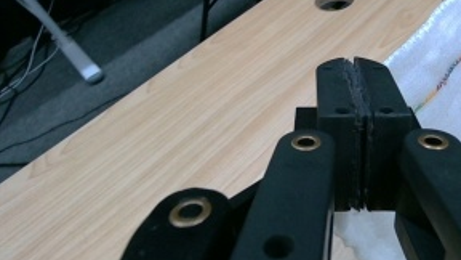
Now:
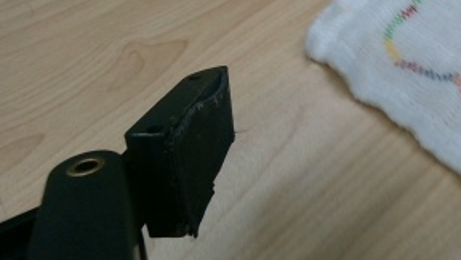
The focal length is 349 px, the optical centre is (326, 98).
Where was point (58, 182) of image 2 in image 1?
on the gripper
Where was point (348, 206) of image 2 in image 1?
out of view
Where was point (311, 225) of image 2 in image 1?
out of view
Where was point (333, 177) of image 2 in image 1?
out of view
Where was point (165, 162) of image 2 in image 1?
on the gripper
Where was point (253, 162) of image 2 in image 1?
out of view
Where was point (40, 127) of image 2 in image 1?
out of view
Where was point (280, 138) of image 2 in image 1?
out of view
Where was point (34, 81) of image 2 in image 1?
out of view
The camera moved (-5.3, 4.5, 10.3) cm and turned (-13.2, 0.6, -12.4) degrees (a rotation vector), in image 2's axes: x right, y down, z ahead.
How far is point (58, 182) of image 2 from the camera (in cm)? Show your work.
Same point in image 1: it moves with the camera, so can't triangulate
Depth by eye ≈ 6.3 cm
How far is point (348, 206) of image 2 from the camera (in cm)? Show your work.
Same point in image 1: out of view, so can't triangulate
Depth by eye ≈ 12.2 cm
